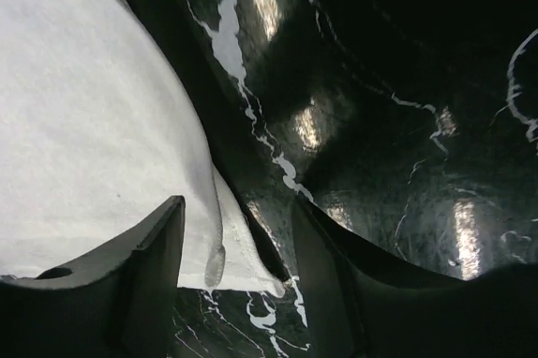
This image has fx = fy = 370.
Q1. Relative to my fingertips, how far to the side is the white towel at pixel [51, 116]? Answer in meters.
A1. 0.092 left

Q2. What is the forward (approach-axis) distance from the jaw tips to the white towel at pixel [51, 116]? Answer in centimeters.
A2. 5.0

